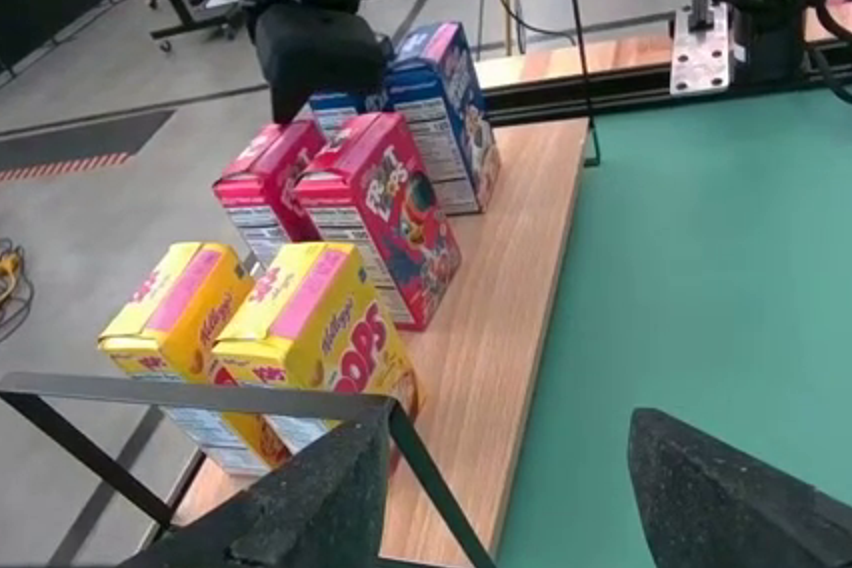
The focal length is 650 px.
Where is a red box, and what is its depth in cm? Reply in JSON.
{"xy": [363, 189], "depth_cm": 36.1}
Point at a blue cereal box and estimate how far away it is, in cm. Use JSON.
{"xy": [435, 93], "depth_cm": 43.2}
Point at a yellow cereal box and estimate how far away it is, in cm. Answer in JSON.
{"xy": [173, 319], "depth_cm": 30.6}
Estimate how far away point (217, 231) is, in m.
2.397
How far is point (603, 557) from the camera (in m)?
0.338
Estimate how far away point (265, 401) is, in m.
0.231
